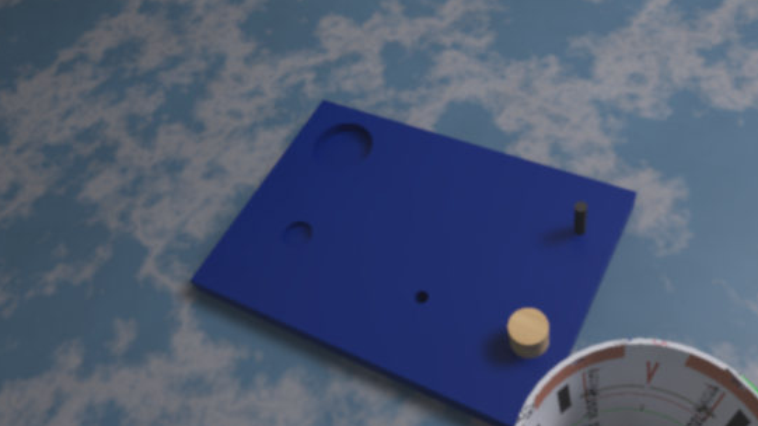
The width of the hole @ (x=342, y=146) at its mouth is 3.4 cm.
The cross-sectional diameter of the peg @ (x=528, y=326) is 1.7 cm.
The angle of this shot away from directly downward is 37 degrees.
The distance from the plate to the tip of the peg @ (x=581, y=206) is 2.0 cm.
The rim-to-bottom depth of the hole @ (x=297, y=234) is 0.4 cm.
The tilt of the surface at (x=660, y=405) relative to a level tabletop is 82 degrees.
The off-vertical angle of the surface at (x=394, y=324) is 90 degrees.
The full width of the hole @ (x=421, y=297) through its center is 0.7 cm.
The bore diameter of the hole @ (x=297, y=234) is 1.6 cm.
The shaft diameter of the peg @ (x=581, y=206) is 0.6 cm.
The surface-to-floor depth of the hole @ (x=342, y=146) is 0.7 cm.
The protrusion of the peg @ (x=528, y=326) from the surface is 1.5 cm.
